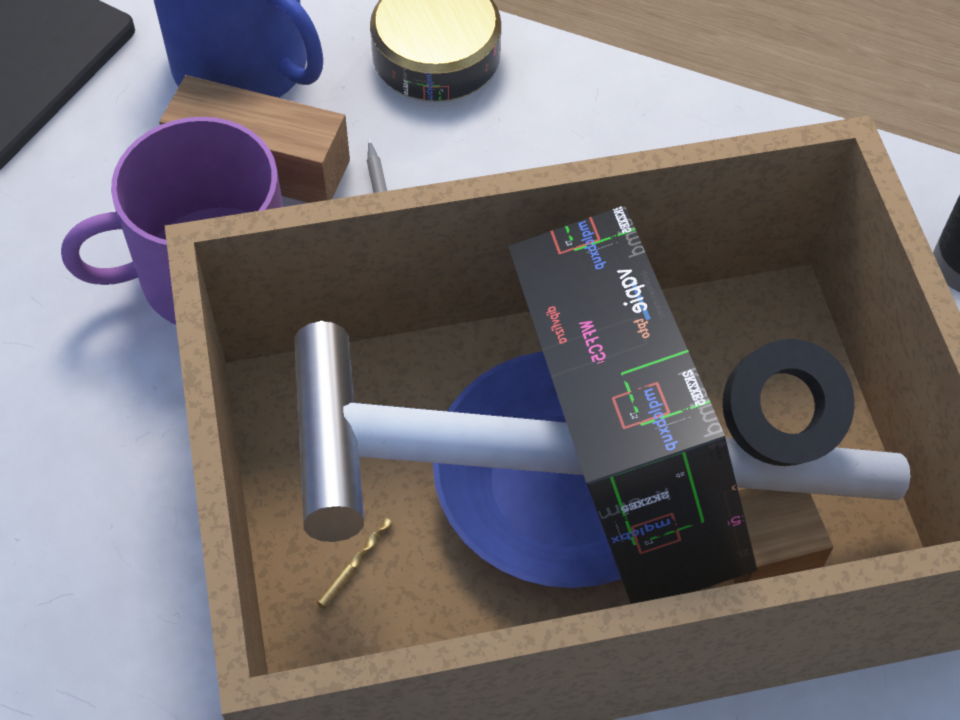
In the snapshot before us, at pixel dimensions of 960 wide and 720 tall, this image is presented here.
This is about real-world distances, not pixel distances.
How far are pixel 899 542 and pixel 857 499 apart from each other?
32 millimetres

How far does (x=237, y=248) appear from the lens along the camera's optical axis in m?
0.752

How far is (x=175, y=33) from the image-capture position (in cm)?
89.8

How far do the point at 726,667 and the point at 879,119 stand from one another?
1352 mm

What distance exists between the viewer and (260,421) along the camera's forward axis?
32.29 inches

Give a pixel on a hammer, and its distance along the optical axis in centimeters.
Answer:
(490,444), 68.5 centimeters

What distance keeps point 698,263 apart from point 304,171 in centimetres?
24.1

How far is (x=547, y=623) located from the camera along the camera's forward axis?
2.085 ft

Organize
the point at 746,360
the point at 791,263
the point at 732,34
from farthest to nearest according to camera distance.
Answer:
the point at 732,34, the point at 791,263, the point at 746,360

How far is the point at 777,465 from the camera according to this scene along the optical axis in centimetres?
72.3

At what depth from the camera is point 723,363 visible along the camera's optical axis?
84.3 centimetres

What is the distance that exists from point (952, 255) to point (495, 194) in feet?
0.947

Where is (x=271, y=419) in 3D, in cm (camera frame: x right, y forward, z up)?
(-11.7, 82.1, -3.3)

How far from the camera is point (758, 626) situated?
659mm

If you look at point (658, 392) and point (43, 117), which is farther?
point (43, 117)

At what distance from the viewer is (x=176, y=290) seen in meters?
0.725

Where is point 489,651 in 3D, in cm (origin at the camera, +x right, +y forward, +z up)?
(0.4, 62.9, -12.5)

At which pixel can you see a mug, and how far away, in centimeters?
(241, 43), 89.5 centimeters

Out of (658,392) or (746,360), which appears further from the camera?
(746,360)
